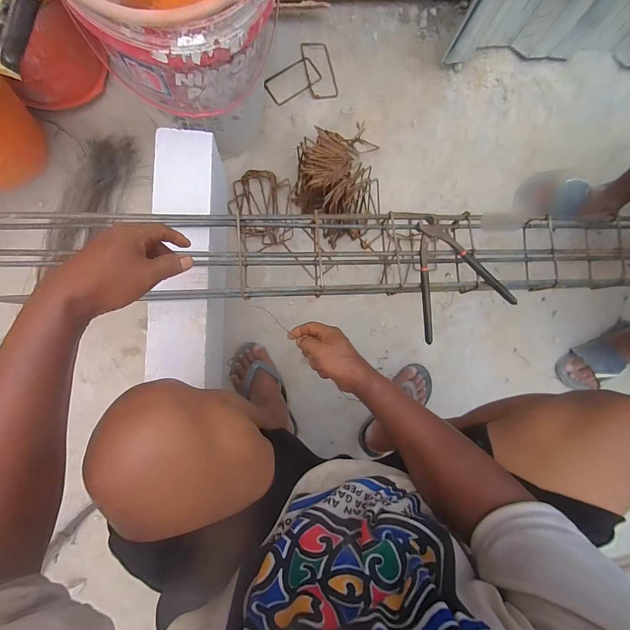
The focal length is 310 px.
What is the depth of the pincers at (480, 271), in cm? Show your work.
Edge pixels: (427, 220), (427, 343)
True span: about 22.0 cm
Span in pixels = 343 - 220 = 123 px
Depth = focal length * true span / span in pixels = 310 * 22.0 / 123 = 55.4 cm
